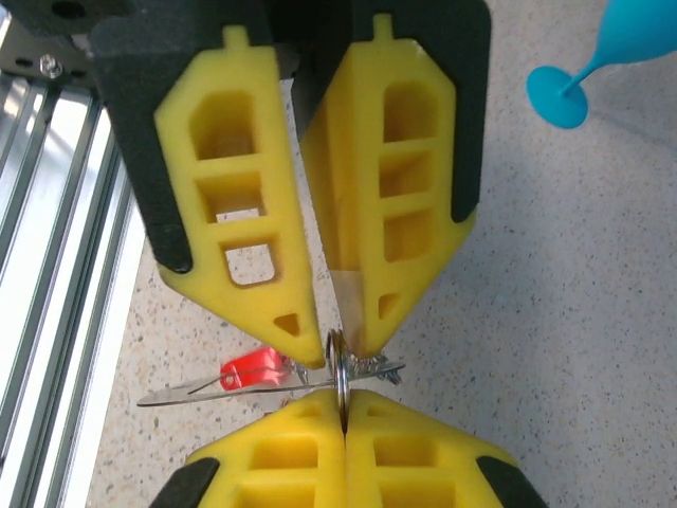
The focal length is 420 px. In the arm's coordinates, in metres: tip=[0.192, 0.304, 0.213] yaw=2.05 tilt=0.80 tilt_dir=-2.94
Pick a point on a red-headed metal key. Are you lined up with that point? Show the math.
Red-headed metal key: pixel (254, 370)
Where the gripper would land if lowered vertically: (263, 396)
Gap right in the image ~ -0.007 m
Gap up in the image ~ 0.016 m
Image right, in the arm's axes = (cos(yaw), sin(yaw)) = (cos(2.05), sin(2.05)) = (-0.461, 0.887)
Image up, in the arm's axes = (-sin(yaw), cos(yaw)) = (-0.887, -0.461)
Move = gap right * image right + gap up * image up = -0.007 * (-0.461, 0.887) + 0.016 * (-0.887, -0.461) = (-0.011, -0.014) m
Goal = tip + move = (0.192, 0.304) + (-0.011, -0.014) = (0.181, 0.290) m
Length of the move = sqrt((-0.011)**2 + (-0.014)**2) = 0.018 m
Lined up (within 0.02 m)? 0.018 < 0.02, so yes
